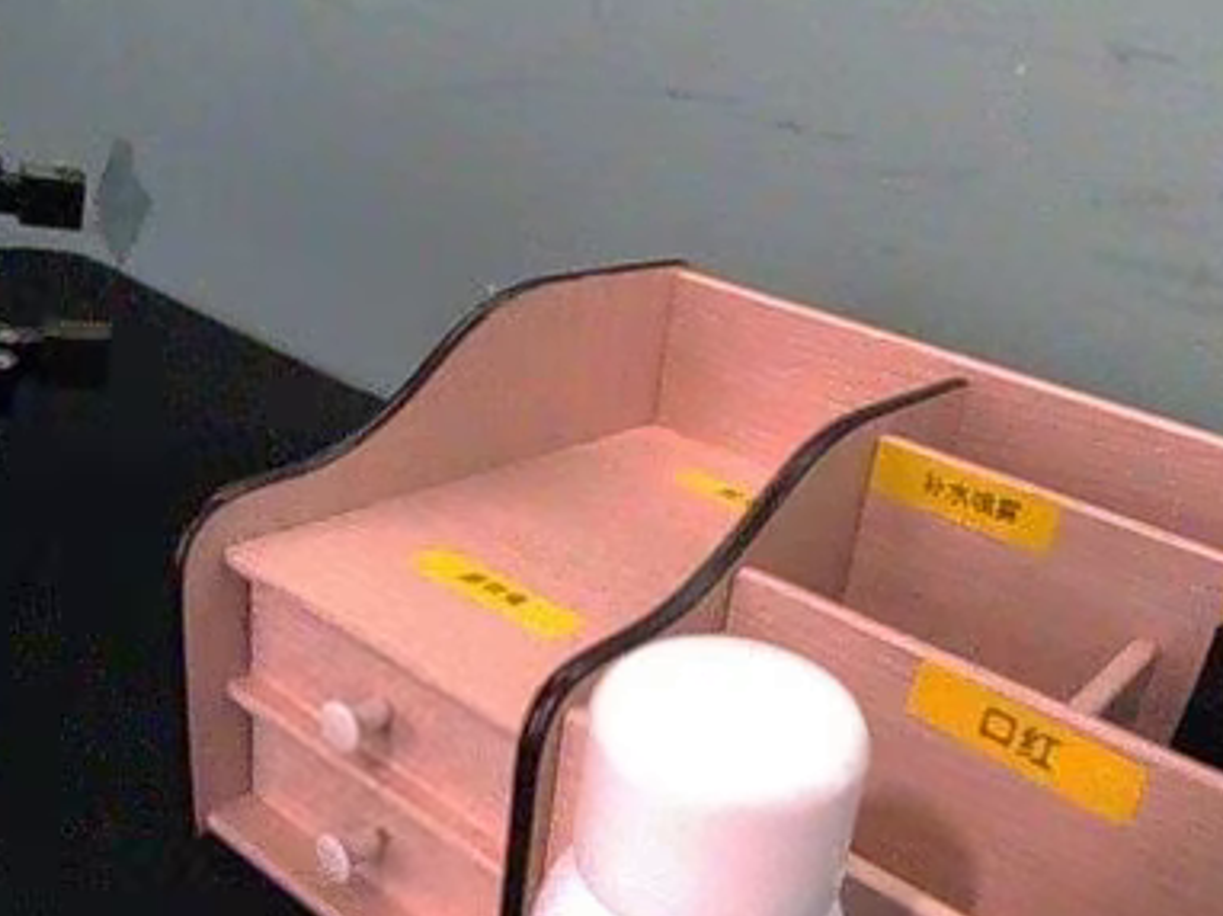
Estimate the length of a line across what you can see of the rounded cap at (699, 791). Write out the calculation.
Actual size ≈ 3.3 cm
Endpoints: (585, 779), (855, 809)
Size in the image = √((855 - 585)² + (809 - 779)²) = 272 px
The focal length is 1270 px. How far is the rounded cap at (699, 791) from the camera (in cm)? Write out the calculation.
Depth = focal length × actual size / size in the image = 1270 × 3.3 / 272 = 15.4 cm
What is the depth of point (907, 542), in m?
0.33
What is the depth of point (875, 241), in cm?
45.8
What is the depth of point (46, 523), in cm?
48.3
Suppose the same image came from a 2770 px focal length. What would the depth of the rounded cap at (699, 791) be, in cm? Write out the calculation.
Depth = focal length × actual size / size in the image = 2770 × 3.3 / 272 = 33.6 cm
